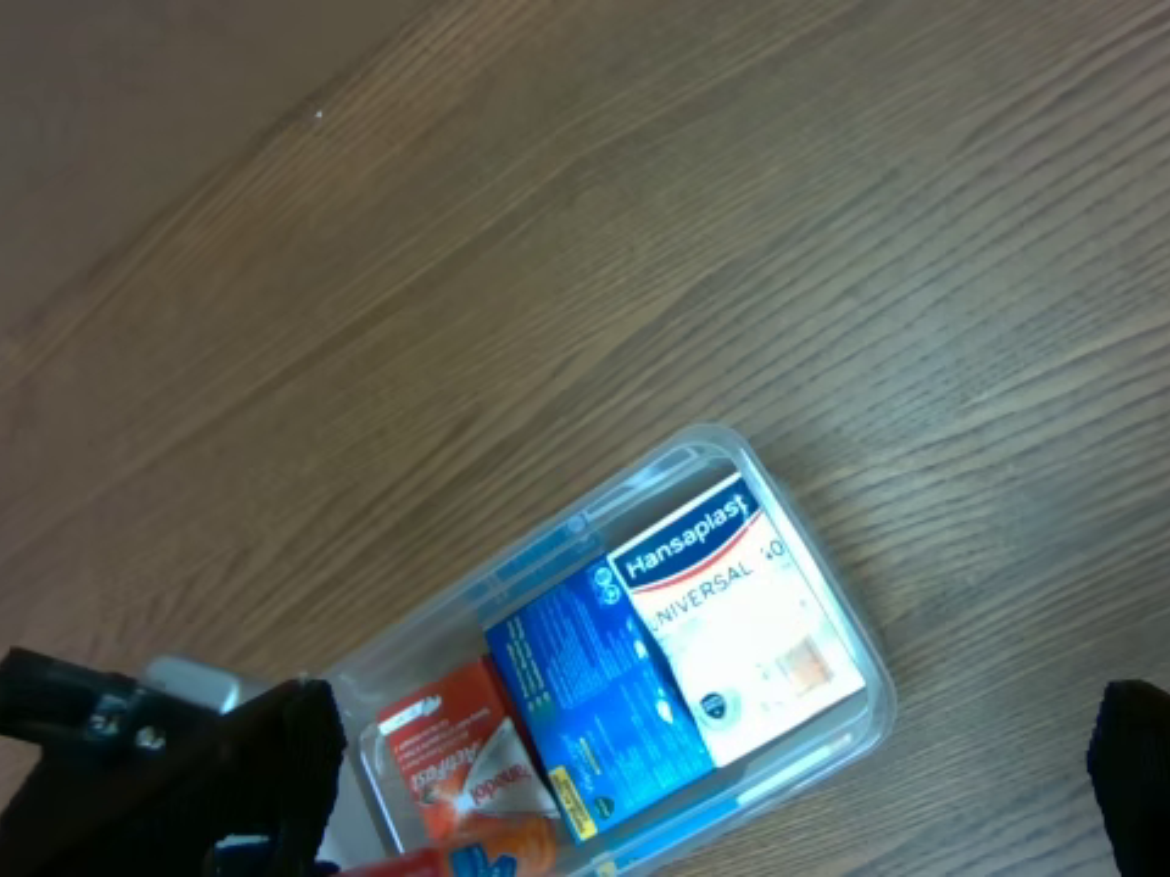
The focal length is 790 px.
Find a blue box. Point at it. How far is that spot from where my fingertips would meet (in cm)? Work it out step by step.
Where the fingertips would meet: at (703, 725), depth ≈ 9.5 cm
Blue box: at (574, 646), depth ≈ 37.8 cm
Forward = object depth - fingertip depth = 37.8 - 9.5 = 28.3 cm
Right of the fingertips ≈ -6.2 cm
Down from the fingertips ≈ 6.6 cm
Distance = √(forward² + right² + down²) = √(28.3² + (-6.2)² + 6.6²) = 29.7 cm
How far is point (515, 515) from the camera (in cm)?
43.6
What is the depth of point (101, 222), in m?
0.574
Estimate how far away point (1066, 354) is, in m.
0.352
